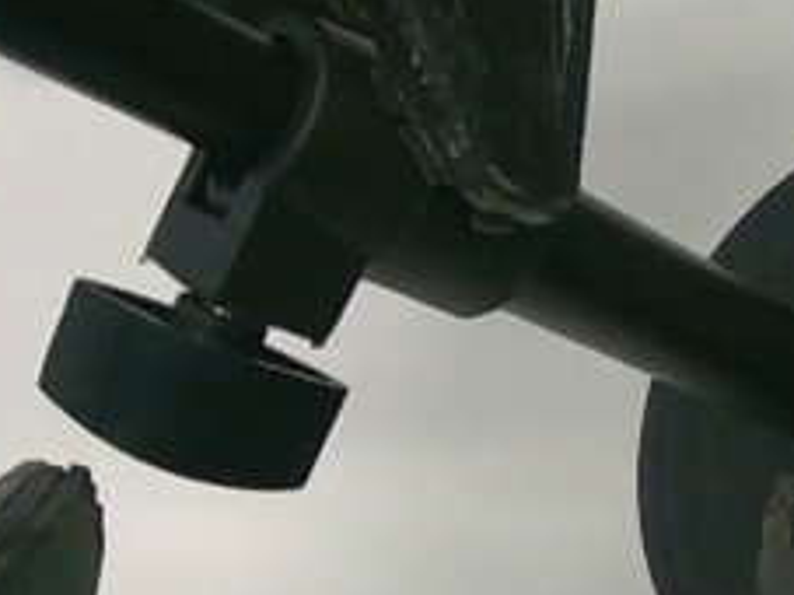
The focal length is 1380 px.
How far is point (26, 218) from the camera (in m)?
0.516
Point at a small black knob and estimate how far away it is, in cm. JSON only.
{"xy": [180, 386], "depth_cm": 12.5}
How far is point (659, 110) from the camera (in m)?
0.408
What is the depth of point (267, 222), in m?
0.123
